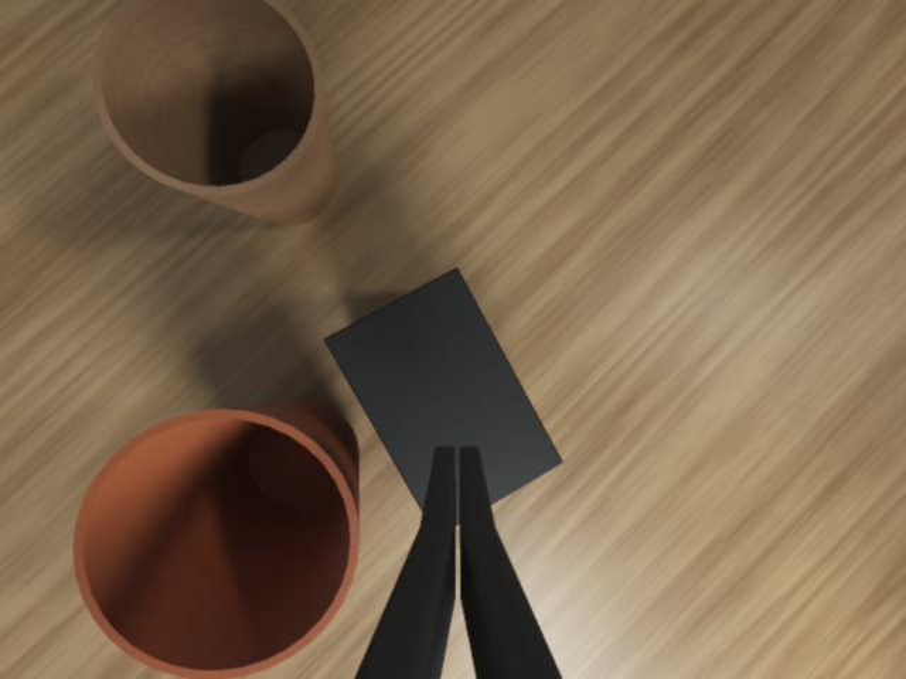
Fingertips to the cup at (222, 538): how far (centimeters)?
13.3

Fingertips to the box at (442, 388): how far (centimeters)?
4.5

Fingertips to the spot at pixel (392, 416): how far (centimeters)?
4.6

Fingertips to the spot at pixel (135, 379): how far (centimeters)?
19.9

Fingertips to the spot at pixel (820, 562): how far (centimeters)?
29.0

